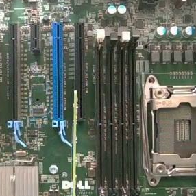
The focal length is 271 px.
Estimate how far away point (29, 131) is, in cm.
25.5
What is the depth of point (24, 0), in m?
0.258
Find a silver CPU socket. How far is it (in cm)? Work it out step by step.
Location: (181, 128)
Edge pixels: (185, 85), (186, 176)
Apparent size = sqrt((186 - 185)^2 + (176 - 85)^2) = 91 px
Physical size ≈ 8.5 cm
Distance = focal length * physical size / apparent size = 271 * 8.5 / 91 = 25.3 cm
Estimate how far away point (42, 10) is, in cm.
25.8
